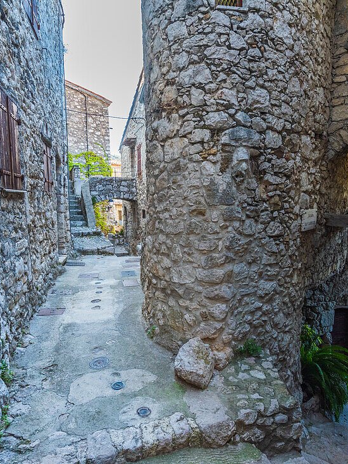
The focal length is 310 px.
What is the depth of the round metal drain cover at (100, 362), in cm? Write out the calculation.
Edge pixels: (88, 366), (109, 360)
Real size ≈ 23.2 cm
Size in pixels = √((109 - 88)² + (366 - 360)²) = 22 px
Depth = focal length · real size / size in pixels = 310 · 23.2 / 22 = 326.9 cm
